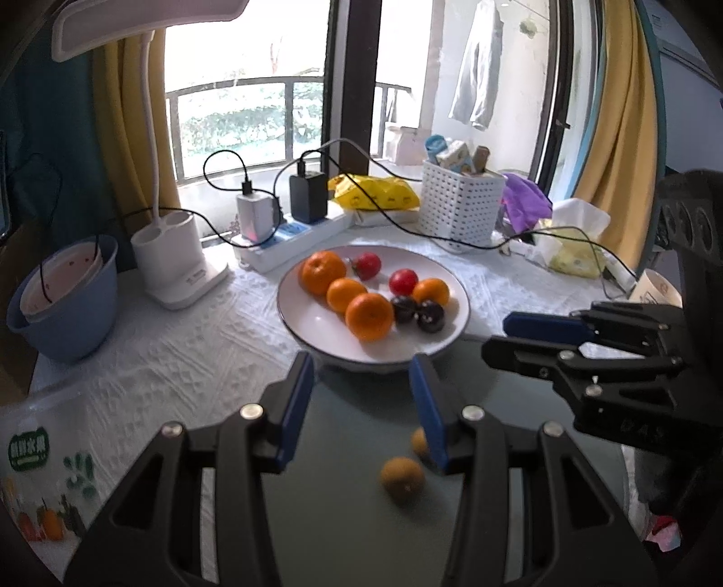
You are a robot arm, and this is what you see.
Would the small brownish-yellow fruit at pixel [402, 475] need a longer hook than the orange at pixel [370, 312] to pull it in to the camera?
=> no
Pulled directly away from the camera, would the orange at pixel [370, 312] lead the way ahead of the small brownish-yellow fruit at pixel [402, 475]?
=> yes
